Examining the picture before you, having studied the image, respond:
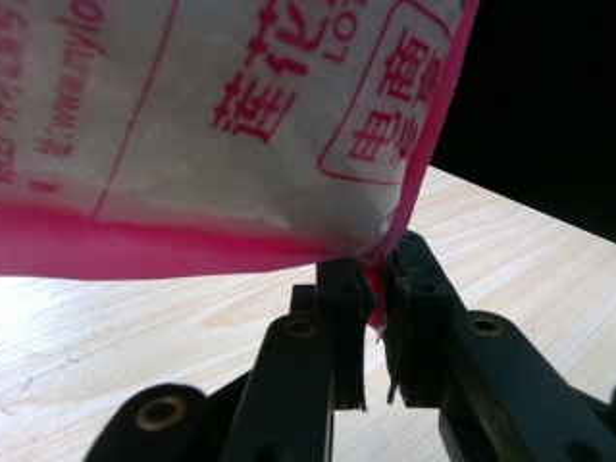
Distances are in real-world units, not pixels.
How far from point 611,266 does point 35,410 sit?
0.306 m

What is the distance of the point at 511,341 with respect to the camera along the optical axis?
6.5cm

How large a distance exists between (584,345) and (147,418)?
205 mm

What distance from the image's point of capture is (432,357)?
0.251 ft

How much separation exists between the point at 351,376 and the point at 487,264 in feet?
0.638

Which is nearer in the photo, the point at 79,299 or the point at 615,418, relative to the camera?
the point at 615,418

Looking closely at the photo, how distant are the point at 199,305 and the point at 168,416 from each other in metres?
0.149

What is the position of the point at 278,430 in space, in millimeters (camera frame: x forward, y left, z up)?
(50, 4, -24)

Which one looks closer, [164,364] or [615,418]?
[615,418]

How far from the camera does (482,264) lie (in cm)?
24.6

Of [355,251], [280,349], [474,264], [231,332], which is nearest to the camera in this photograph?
[280,349]

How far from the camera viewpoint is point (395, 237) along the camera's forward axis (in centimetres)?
9.3

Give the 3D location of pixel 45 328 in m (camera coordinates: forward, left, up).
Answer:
(0.185, 0.112, -0.042)

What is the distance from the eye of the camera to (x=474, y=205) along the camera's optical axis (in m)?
0.317

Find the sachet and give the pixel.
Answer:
(166, 124)

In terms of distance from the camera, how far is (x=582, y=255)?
0.857 ft

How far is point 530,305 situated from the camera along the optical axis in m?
0.214

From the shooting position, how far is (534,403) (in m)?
0.052
